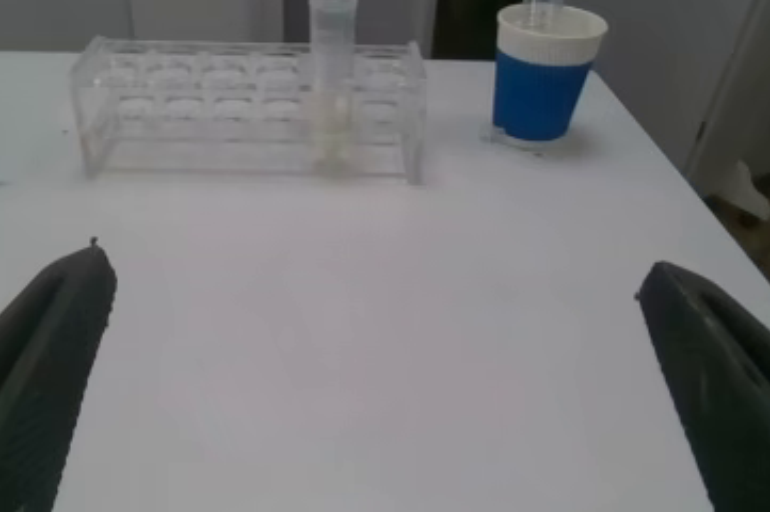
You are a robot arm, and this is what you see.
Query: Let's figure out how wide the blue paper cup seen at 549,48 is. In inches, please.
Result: To grasp the blue paper cup seen at 549,48, the gripper must open about 2.4 in.
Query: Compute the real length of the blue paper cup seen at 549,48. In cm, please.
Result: Physically, the blue paper cup seen at 549,48 is about 9.2 cm in length.
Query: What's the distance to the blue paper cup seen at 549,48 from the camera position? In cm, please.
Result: Along the camera's viewing axis, the blue paper cup seen at 549,48 is 48.3 cm out.
